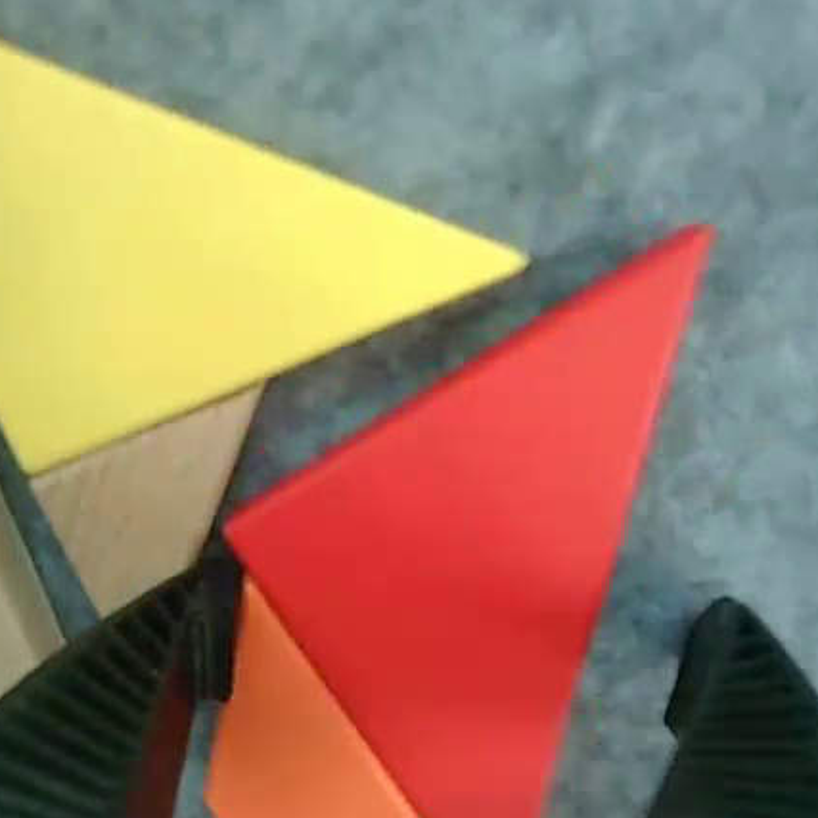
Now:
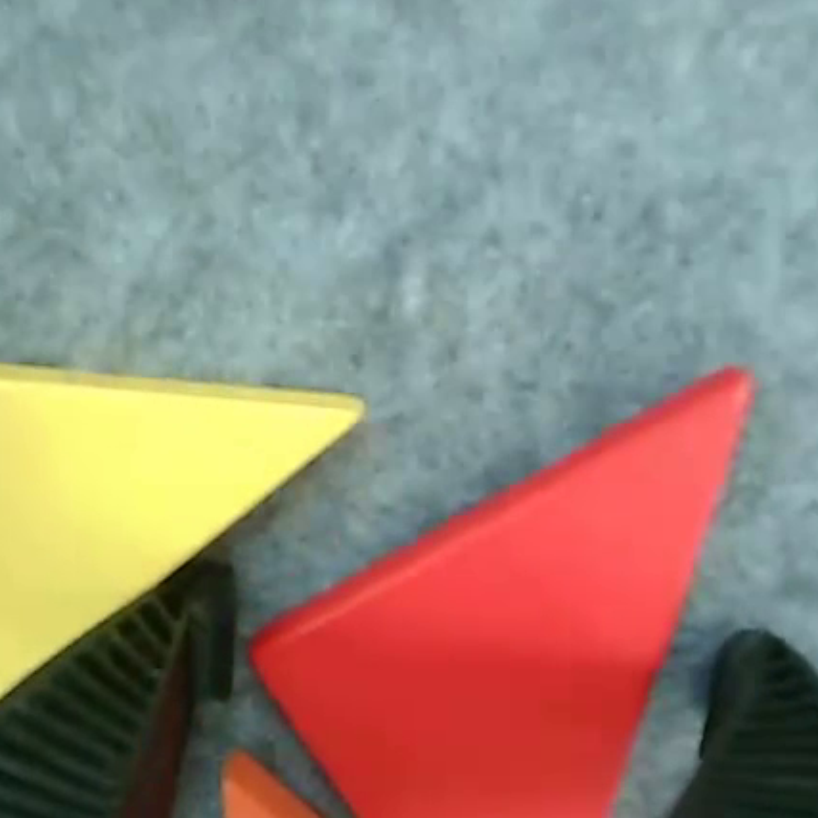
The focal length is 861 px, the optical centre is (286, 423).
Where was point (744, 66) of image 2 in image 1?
out of view
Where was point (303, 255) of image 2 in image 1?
[500, 61]
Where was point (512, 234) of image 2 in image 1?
[708, 102]
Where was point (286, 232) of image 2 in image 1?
[490, 32]
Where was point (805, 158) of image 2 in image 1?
out of view
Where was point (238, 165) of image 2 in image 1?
out of view
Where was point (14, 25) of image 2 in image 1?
out of view
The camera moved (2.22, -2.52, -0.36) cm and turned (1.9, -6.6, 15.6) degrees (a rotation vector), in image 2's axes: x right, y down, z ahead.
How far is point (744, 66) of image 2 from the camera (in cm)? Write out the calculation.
Same point in image 1: out of view, so can't triangulate
Estimated depth ≈ 9.0 cm
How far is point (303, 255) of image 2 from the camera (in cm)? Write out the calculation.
Same point in image 1: (500, 61)
Lens distortion: small
Corrected for the turn = (500, 61) rotated by (-1.9, 6.6, -15.6) degrees = (499, 26)
Parallax in y = 26 − 255 = -229 px
Pixels from centre = 26 − 423 = -397 px
Depth = (focal length × move down − pixels from centre × move ahead) / parallax = (861 × (-2.52) − (-397) × (-0.36)) / (-229) = (-2169.72 − 142.92) / (-229) = -2312.64 / (-229) = 10.1 cm
